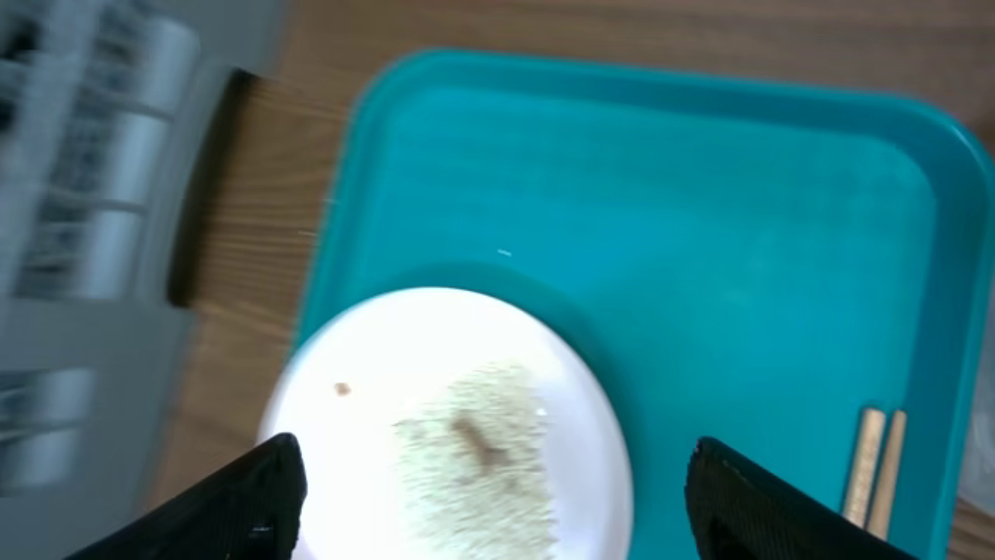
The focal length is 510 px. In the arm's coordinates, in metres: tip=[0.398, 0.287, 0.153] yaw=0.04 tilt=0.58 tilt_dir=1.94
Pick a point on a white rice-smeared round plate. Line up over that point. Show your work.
White rice-smeared round plate: at (420, 335)
Spot straight below the gripper: (559, 389)
Offset right in the image ≈ -0.071 m
Offset up in the image ≈ 0.025 m
Image right, in the arm's axes = (cos(yaw), sin(yaw)) = (cos(0.04), sin(0.04)) = (0.999, 0.040)
Image up, in the arm's axes = (-sin(yaw), cos(yaw)) = (-0.040, 0.999)
Move = offset right · image right + offset up · image up = -0.071 · (0.999, 0.040) + 0.025 · (-0.040, 0.999) = (-0.072, 0.022) m
Target = tip + move = (0.398, 0.287) + (-0.072, 0.022) = (0.326, 0.309) m
Distance to move = √((-0.072)² + 0.022²) = 0.075 m
Already lined up (within 0.02 m)? 0.075 ≥ 0.02, so no
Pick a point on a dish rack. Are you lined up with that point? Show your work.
Dish rack: at (122, 69)
Spot straight below the gripper: (559, 389)
Offset right in the image ≈ -0.208 m
Offset up in the image ≈ 0.154 m
Image right, in the arm's axes = (cos(yaw), sin(yaw)) = (cos(0.04), sin(0.04)) = (0.999, 0.040)
Image up, in the arm's axes = (-sin(yaw), cos(yaw)) = (-0.040, 0.999)
Move = offset right · image right + offset up · image up = -0.208 · (0.999, 0.040) + 0.154 · (-0.040, 0.999) = (-0.214, 0.146) m
Target = tip + move = (0.398, 0.287) + (-0.214, 0.146) = (0.184, 0.433) m
Distance to move = √((-0.214)² + 0.146²) = 0.259 m
Lined up (within 0.02 m)? 0.259 ≥ 0.02, so no
